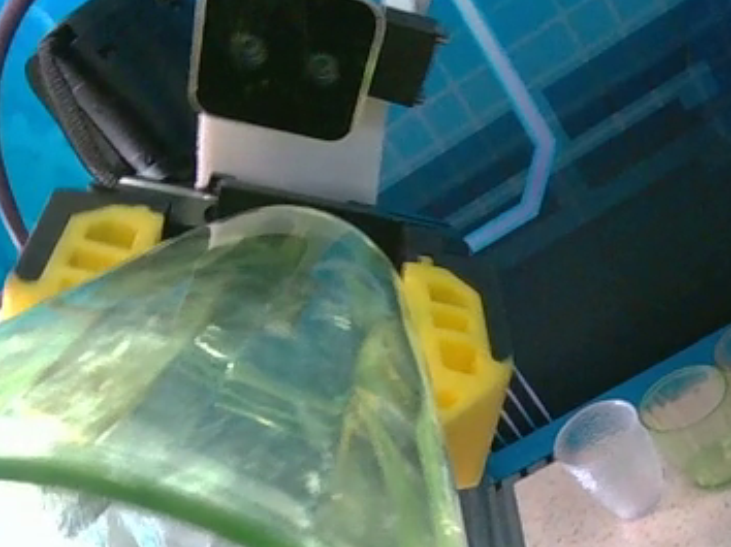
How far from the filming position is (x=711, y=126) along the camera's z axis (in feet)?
2.309

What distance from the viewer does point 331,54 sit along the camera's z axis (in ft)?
0.680

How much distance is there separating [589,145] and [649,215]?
0.298ft

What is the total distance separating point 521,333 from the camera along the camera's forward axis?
79.2 centimetres

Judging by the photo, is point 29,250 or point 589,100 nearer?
point 29,250

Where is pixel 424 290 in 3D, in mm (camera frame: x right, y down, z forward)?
(16, 5, 215)

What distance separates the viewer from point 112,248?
0.689 feet

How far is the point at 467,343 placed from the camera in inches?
7.82

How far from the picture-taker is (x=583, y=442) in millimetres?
630

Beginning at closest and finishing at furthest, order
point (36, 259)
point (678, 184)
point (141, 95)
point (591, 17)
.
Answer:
point (36, 259), point (141, 95), point (591, 17), point (678, 184)

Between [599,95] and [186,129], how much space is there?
502mm

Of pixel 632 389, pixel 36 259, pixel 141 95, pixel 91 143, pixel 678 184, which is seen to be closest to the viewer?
pixel 36 259

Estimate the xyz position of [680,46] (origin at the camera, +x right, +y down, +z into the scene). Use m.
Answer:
(0.270, -0.195, 0.680)

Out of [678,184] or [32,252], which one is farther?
[678,184]

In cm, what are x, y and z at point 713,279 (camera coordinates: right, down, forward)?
(34.1, 0.5, 76.0)

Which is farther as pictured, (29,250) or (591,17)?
(591,17)

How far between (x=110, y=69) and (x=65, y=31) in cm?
1.6

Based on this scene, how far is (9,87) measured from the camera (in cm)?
73.7

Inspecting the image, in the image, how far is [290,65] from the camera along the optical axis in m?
0.210

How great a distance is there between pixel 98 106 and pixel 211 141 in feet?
0.241

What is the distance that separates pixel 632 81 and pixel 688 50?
0.053 metres

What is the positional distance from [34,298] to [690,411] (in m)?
0.556

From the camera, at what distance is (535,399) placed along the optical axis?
0.821 metres
